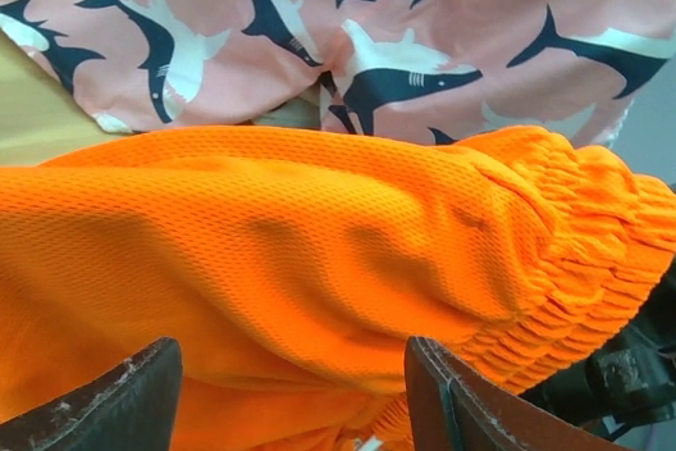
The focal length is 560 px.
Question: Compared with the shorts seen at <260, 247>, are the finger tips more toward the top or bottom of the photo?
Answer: bottom

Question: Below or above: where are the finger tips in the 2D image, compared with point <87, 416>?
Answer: above

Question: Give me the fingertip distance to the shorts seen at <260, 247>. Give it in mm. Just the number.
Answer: 33

